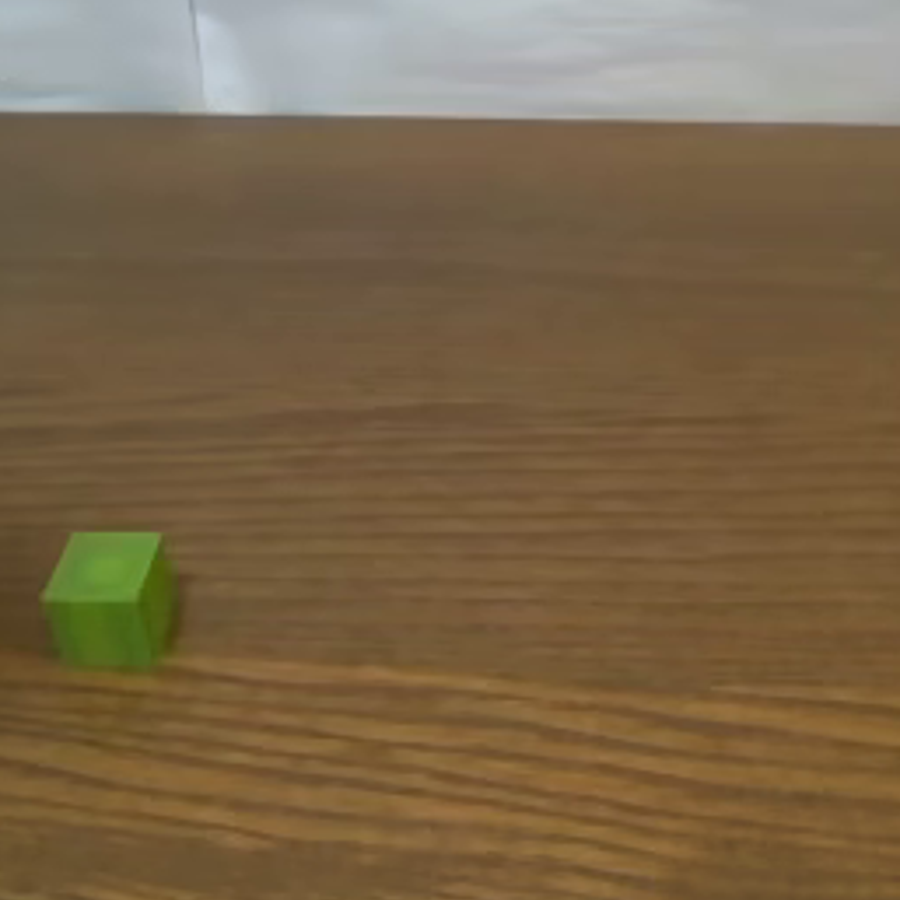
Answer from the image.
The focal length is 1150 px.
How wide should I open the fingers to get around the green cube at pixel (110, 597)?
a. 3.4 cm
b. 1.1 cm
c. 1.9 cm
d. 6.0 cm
a. 3.4 cm
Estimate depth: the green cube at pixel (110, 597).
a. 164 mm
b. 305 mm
b. 305 mm
